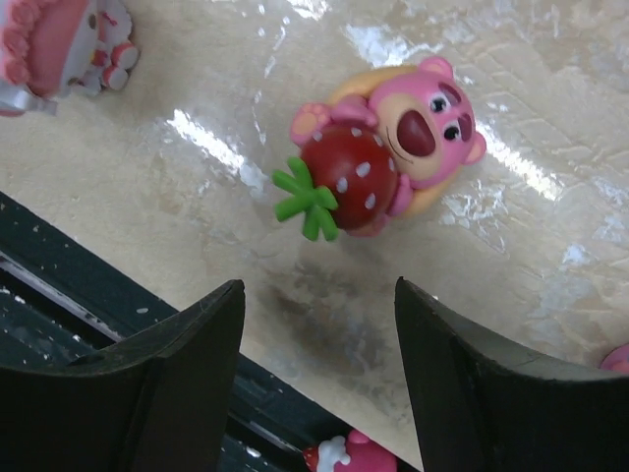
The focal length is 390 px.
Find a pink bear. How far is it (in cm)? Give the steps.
Pixel: (418, 110)
Edges: (370, 95), (411, 198)
Apparent size = √((411 - 370)² + (198 - 95)²) = 111 px
Physical size ≈ 3.4 cm
Distance = focal length × physical size / apparent size = 390 × 3.4 / 111 = 11.9 cm
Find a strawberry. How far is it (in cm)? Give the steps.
Pixel: (341, 184)
Edges: (306, 214), (382, 142)
Apparent size = √((382 - 306)² + (214 - 142)²) = 105 px
Physical size ≈ 2.9 cm
Distance = focal length × physical size / apparent size = 390 × 2.9 / 105 = 10.8 cm
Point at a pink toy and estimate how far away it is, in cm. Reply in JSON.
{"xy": [64, 46], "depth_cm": 11.2}
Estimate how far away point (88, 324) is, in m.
0.189
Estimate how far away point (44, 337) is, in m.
0.186
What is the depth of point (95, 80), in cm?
14.1
